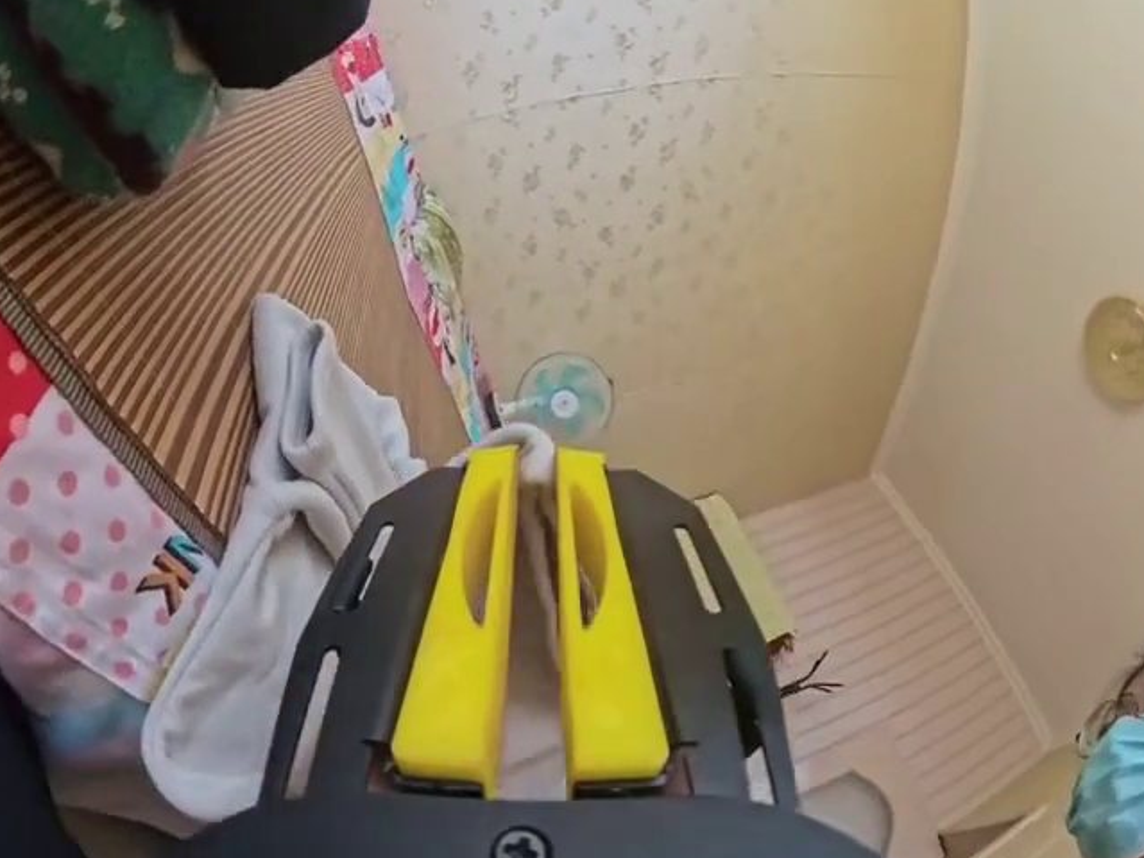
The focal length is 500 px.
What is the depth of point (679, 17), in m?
1.241
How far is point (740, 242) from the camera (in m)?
1.858
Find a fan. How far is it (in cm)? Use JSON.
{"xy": [570, 398], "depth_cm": 189.4}
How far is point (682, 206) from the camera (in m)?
1.725
